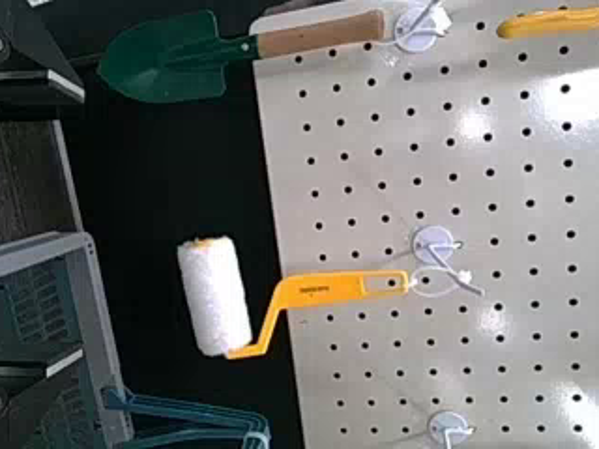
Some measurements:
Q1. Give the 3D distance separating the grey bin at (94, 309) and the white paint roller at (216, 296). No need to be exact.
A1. 0.09 meters.

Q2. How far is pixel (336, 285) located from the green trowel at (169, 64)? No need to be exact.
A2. 0.20 meters.

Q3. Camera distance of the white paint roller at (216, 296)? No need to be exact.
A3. 0.28 meters.

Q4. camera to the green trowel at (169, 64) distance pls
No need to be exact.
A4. 0.29 meters.

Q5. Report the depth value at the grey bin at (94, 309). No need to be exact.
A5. 0.28 meters.

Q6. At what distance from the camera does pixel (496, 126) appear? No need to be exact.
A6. 0.33 meters.

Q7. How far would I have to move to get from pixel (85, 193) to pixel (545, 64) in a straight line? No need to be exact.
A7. 0.48 meters.

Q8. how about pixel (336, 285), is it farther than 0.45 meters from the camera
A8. No.

